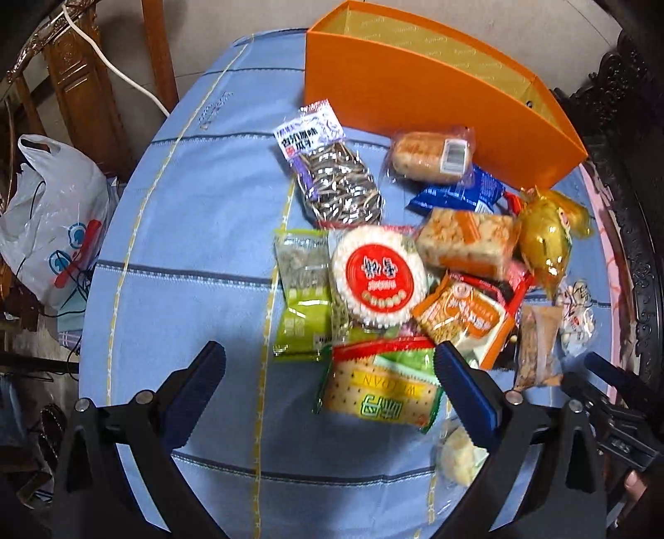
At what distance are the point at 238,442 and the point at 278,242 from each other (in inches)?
6.50

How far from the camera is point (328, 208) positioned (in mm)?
203

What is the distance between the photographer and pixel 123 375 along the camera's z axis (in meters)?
0.164

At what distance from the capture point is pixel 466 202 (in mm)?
201

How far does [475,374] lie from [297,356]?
0.442 ft

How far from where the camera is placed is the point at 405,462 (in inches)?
6.55

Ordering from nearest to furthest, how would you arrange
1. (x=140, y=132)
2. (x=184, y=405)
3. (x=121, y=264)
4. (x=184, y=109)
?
(x=184, y=405) < (x=121, y=264) < (x=184, y=109) < (x=140, y=132)

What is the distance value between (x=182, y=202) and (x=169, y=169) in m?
0.057

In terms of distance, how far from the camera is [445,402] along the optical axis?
184 millimetres

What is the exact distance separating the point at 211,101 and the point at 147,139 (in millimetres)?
496

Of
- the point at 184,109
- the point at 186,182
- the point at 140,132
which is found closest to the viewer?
the point at 186,182

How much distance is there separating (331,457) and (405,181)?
0.264 metres

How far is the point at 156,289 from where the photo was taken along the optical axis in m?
0.191

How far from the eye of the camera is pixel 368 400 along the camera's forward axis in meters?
0.165

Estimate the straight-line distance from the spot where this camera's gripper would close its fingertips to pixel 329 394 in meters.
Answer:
0.061

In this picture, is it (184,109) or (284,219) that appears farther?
(184,109)

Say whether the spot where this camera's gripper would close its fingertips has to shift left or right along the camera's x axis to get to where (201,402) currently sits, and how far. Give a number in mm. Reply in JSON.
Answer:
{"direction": "left", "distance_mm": 48}

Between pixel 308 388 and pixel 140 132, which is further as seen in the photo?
pixel 140 132

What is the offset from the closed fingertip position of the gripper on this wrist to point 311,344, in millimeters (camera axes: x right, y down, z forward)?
(-13, 17, 51)

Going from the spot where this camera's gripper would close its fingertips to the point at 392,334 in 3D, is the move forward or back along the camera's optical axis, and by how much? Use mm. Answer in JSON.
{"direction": "forward", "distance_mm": 31}

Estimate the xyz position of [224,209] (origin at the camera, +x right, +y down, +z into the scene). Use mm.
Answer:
(-97, -59, 217)

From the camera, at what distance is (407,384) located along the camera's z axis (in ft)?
0.560

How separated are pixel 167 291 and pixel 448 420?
270mm

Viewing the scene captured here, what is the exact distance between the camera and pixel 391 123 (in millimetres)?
237

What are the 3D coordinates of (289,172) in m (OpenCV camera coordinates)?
(-0.040, -0.098, 0.233)

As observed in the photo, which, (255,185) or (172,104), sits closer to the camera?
(255,185)

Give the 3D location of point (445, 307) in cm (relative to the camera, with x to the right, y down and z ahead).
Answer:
(8.0, 2.3, 16.5)
